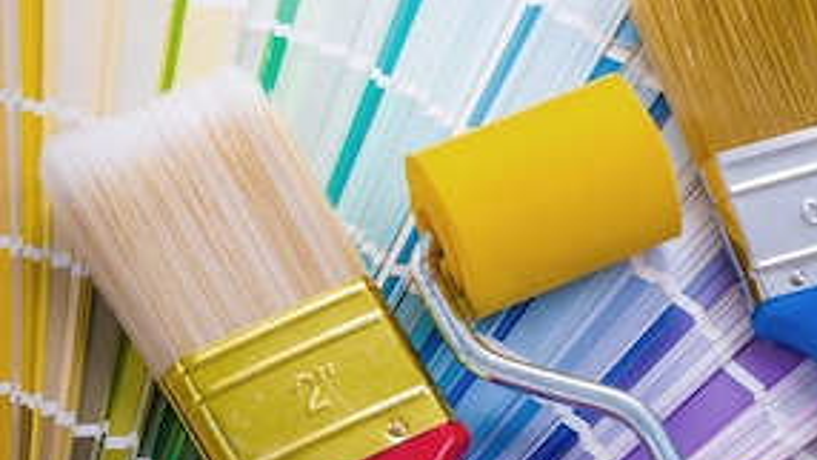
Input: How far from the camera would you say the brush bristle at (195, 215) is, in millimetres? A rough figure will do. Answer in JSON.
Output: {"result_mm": 790}
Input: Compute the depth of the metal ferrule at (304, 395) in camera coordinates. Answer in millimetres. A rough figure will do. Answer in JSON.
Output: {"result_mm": 775}
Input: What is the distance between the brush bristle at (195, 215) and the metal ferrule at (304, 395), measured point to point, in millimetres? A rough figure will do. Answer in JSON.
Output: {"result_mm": 44}
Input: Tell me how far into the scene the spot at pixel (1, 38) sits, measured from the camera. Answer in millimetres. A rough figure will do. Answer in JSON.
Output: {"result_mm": 838}
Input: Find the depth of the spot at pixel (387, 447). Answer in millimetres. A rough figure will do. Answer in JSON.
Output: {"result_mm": 775}
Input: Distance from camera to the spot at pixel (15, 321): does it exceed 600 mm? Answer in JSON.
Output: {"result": true}
